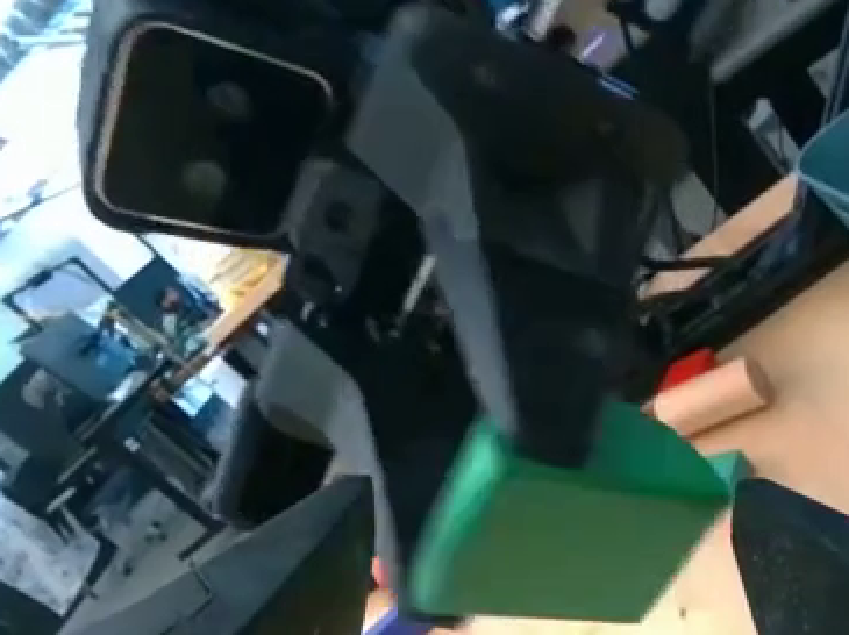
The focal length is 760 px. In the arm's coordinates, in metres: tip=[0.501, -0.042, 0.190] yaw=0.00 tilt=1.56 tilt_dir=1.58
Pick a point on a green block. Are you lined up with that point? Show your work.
Green block: at (561, 522)
Where the gripper would land, going straight down: (603, 551)
Error right in the picture ≈ 0.001 m
Error up in the picture ≈ -0.008 m, ignoring height (the point only appears above the landing spot because of the viewpoint)
Picture right, in the arm's axes = (cos(yaw), sin(yaw)) = (cos(0.00), sin(0.00)) = (1.000, 0.000)
Picture up, in the arm's axes = (-sin(yaw), cos(yaw)) = (0.000, 1.000)
Move = error right · picture right + error up · picture up = 0.001 · (1.000, 0.000) + (-0.008) · (0.000, 1.000) = (0.001, -0.008) m
Target = tip + move = (0.501, -0.042) + (0.001, -0.008) = (0.502, -0.050) m
Distance to move = √(0.001² + (-0.008)²) = 0.008 m
Lined up (within 0.02 m)? 0.008 < 0.02, so yes
